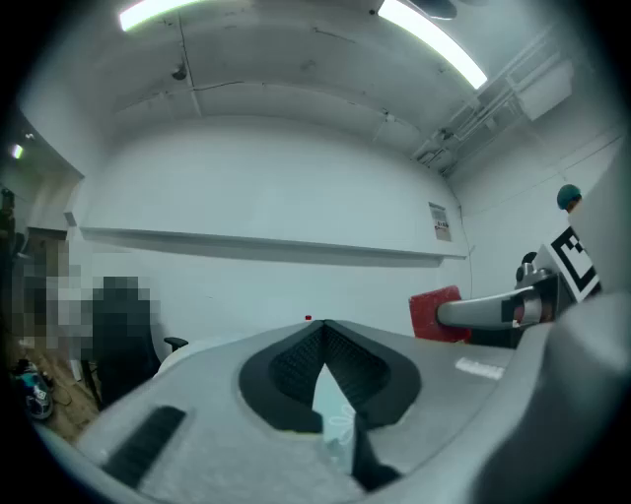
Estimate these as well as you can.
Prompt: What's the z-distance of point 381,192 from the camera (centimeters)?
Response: Relative to the camera, point 381,192 sits at a depth of 152 cm.

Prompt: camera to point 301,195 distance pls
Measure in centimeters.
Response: From the look of it, point 301,195 is 128 cm from the camera.

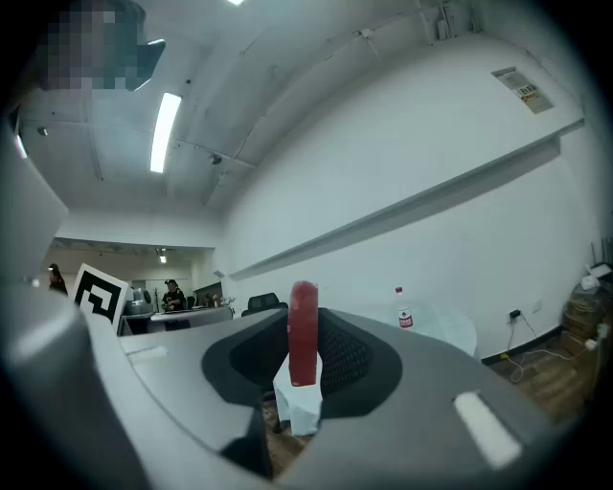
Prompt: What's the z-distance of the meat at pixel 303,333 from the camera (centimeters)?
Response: Relative to the camera, the meat at pixel 303,333 sits at a depth of 9 cm.

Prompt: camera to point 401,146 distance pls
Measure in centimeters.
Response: From the look of it, point 401,146 is 87 cm from the camera.

